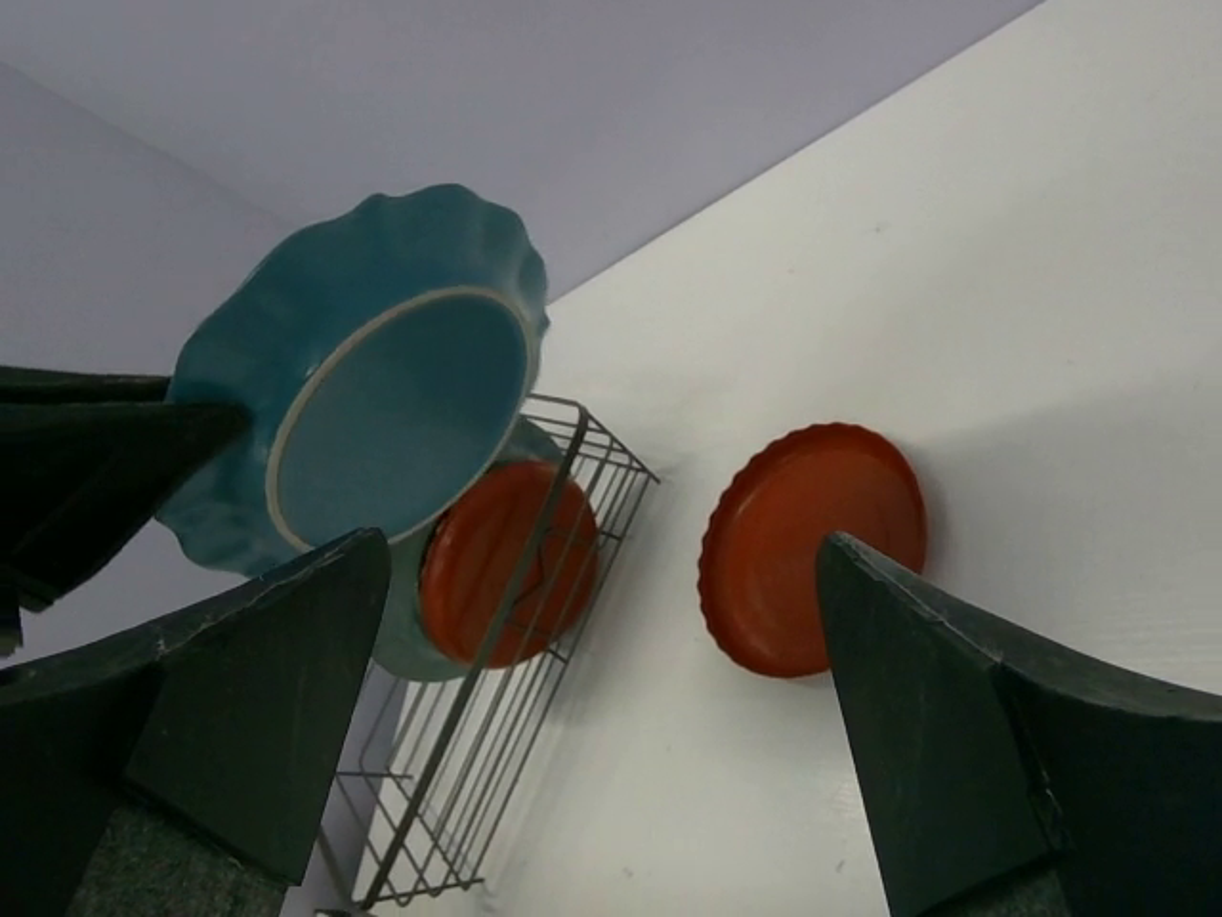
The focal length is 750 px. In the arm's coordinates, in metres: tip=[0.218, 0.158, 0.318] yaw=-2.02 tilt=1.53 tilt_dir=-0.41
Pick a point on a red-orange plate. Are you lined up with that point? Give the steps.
Red-orange plate: at (829, 478)
Going straight down, the gripper lands at: (1156, 792)
Gap right in the picture ≈ -0.118 m
Gap up in the picture ≈ 0.217 m
Picture right, in the arm's axes = (cos(yaw), sin(yaw)) = (cos(-2.02), sin(-2.02)) = (-0.434, -0.901)
Picture up, in the arm's axes = (-sin(yaw), cos(yaw)) = (0.901, -0.434)
Move = gap right × picture right + gap up × picture up = -0.118 × (-0.434, -0.901) + 0.217 × (0.901, -0.434) = (0.247, 0.012) m
Target = tip + move = (0.218, 0.158) + (0.247, 0.012) = (0.465, 0.170) m
Length of the move = √(0.247² + 0.012²) = 0.247 m
Lined up (within 0.02 m)? 0.247 ≥ 0.02, so no
